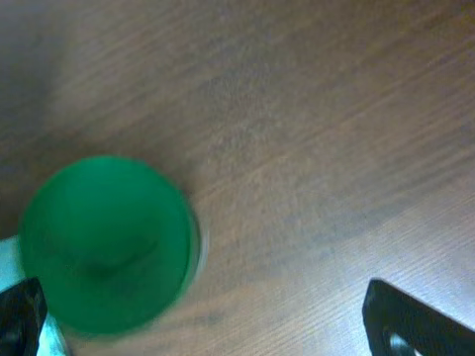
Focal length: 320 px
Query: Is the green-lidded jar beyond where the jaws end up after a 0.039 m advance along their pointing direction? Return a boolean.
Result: False
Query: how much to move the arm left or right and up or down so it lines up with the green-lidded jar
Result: Left 0.034 m and up 0.003 m
